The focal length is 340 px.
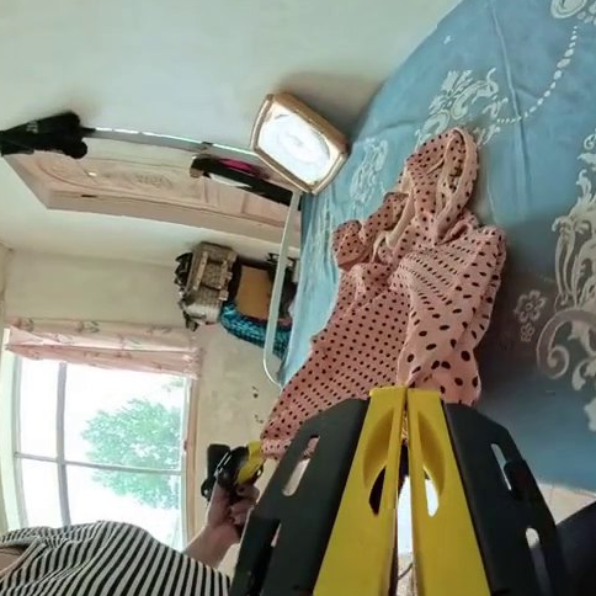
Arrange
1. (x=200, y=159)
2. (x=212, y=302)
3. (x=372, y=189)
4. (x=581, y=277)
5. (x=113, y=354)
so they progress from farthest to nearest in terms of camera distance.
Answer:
(x=113, y=354) → (x=212, y=302) → (x=200, y=159) → (x=372, y=189) → (x=581, y=277)

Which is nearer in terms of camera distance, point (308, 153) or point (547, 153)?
point (547, 153)

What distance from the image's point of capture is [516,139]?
439 millimetres

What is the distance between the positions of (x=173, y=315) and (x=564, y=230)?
13.133ft

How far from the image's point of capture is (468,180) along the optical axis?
518 mm

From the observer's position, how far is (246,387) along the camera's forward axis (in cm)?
391.2

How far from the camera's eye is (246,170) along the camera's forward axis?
1.867m

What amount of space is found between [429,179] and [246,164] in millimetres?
1406

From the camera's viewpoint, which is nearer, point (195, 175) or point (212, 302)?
point (195, 175)

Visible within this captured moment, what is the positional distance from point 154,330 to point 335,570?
4.114 meters

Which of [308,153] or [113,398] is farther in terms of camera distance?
[113,398]

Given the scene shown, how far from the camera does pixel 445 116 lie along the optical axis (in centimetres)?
67.6

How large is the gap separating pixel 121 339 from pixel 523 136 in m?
4.098

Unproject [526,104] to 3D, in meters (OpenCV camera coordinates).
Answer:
(0.315, -0.329, 0.431)

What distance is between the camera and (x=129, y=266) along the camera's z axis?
3972 mm

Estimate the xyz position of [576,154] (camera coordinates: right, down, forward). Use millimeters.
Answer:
(310, -202, 320)

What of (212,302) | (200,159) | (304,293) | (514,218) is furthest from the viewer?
(212,302)

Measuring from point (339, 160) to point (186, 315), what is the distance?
2.469 m

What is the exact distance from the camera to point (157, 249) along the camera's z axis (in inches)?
141.12

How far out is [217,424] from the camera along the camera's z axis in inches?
148.80

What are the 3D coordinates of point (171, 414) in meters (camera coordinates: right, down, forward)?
(-1.535, 1.247, 3.864)

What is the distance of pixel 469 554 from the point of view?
49 mm

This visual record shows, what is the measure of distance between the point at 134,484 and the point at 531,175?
4682 mm
